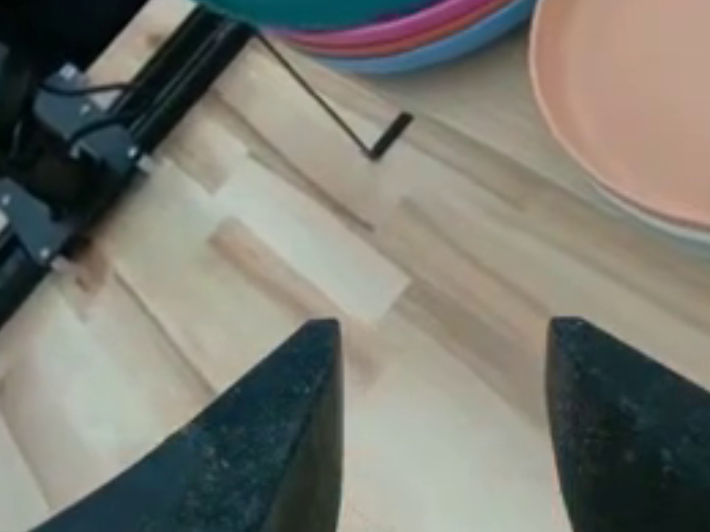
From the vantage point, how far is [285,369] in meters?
0.090

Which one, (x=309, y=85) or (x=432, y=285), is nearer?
(x=432, y=285)

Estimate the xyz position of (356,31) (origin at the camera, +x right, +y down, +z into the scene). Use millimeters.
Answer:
(1, -97, 359)

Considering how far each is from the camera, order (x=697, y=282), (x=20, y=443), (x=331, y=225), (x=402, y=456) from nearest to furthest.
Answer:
(x=697, y=282)
(x=402, y=456)
(x=331, y=225)
(x=20, y=443)

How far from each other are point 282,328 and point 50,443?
203 mm

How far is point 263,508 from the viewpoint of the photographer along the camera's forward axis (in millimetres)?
63

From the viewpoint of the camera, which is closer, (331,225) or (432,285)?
(432,285)

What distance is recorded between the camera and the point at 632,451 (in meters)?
0.081

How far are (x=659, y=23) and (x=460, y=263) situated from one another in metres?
0.238

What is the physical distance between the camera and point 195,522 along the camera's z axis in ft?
0.200

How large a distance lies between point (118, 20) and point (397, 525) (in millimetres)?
1485

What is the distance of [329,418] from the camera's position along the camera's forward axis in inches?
3.48

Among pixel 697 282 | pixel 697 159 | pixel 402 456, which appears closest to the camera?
pixel 697 159

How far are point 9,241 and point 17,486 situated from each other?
0.229 m

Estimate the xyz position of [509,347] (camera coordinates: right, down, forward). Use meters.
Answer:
(0.084, 0.044, 0.487)

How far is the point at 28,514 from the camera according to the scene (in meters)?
0.624

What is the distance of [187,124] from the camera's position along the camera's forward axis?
0.748m

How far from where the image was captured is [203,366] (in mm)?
603

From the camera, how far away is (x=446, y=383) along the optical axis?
498 mm

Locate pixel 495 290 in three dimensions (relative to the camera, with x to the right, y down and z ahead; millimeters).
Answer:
(81, 14, 509)

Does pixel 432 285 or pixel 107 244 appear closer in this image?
pixel 432 285

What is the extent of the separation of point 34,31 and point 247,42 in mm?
1082

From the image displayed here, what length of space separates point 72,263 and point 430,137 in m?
0.331
